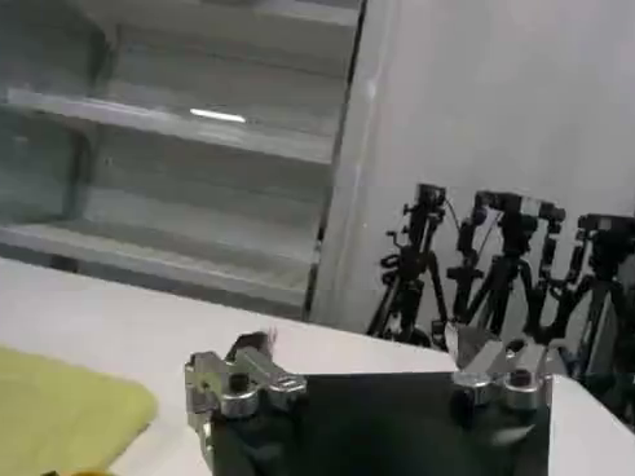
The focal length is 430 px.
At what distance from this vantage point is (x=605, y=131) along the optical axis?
1.451 m

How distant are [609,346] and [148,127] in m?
1.335

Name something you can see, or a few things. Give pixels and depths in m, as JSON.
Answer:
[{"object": "T-shirt", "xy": [27, 406], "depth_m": 0.323}]

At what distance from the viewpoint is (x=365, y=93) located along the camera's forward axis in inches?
57.17

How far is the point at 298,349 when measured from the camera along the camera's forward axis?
54.1 cm

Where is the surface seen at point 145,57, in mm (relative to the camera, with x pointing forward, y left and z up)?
(1523, 584, 615)

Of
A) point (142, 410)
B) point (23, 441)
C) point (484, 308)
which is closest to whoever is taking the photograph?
point (23, 441)

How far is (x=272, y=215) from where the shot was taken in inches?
57.76

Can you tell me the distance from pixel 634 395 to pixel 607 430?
0.687 meters

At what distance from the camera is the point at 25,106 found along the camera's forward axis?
120.7 cm

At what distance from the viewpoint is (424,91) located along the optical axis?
4.999 ft

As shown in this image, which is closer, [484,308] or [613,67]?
[484,308]

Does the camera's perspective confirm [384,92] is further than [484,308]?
Yes

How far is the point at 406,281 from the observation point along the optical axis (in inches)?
42.14

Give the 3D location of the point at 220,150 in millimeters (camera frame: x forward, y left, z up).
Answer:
(1484, 323, 293)

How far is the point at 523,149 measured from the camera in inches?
59.13

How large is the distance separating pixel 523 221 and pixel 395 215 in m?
0.509

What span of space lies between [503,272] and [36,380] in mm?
1078
